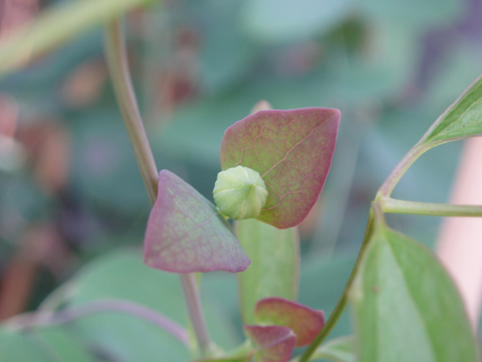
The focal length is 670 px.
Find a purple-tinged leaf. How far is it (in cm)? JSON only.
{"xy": [284, 157], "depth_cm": 12.8}
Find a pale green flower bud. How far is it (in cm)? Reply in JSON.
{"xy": [239, 193], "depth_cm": 12.6}
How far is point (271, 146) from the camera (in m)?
0.128
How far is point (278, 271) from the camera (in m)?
0.174
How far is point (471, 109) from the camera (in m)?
0.130
